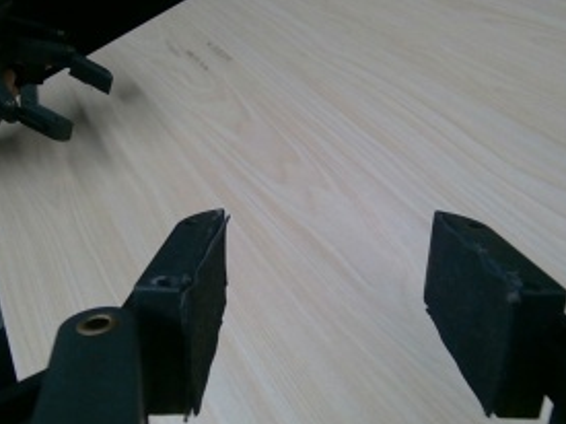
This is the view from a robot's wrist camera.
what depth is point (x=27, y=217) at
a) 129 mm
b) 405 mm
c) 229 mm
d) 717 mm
b) 405 mm
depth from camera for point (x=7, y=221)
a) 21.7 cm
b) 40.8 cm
b) 40.8 cm
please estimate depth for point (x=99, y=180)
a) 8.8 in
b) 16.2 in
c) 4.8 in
b) 16.2 in
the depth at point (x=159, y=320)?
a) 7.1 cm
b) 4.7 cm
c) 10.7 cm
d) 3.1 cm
a) 7.1 cm
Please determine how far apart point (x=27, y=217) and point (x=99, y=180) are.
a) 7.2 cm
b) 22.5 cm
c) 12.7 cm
a) 7.2 cm
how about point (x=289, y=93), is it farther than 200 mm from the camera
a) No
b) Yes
b) Yes
